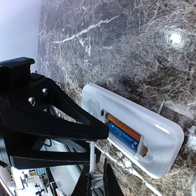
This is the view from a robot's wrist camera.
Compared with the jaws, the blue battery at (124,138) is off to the right.
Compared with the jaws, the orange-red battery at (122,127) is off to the right.
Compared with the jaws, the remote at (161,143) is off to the right.
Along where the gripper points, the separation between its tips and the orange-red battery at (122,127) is 3 cm.
